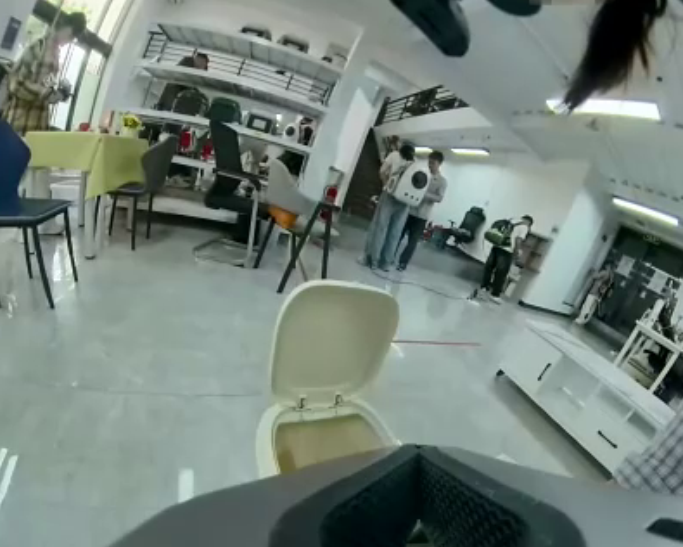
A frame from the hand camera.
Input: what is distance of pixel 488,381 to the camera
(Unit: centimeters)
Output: 130.4 cm
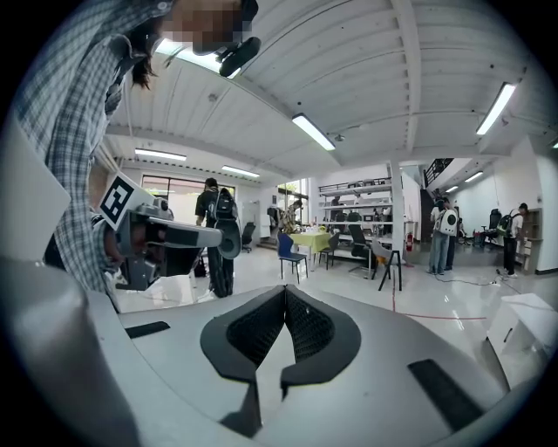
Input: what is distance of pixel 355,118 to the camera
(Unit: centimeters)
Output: 179.6 cm
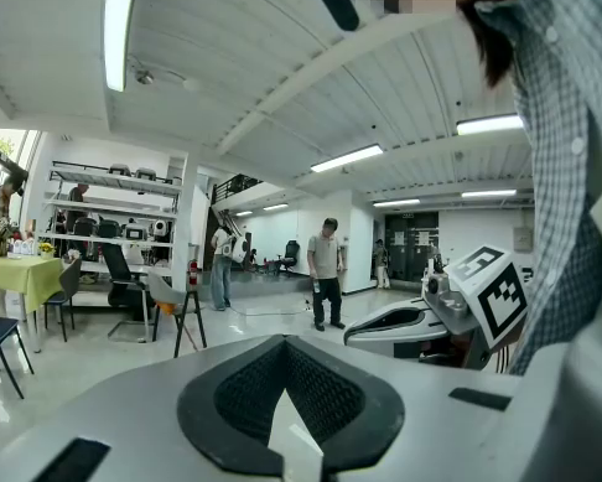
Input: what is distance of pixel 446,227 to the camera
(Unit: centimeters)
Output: 500.6 cm
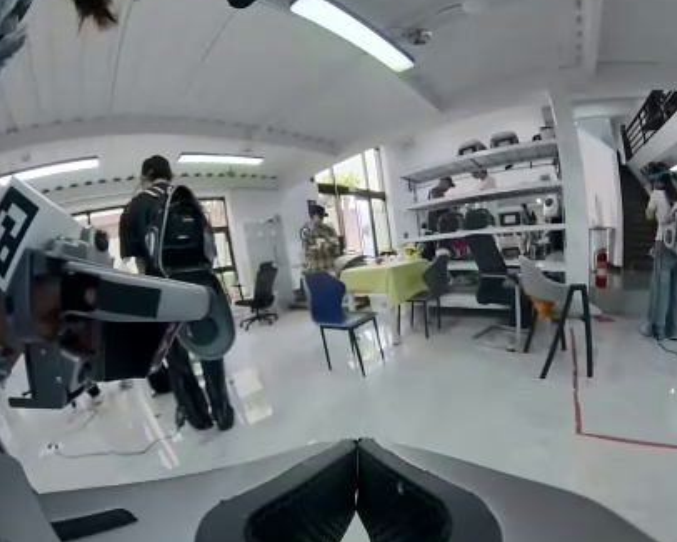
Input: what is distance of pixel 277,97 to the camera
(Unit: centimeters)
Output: 269.1 cm
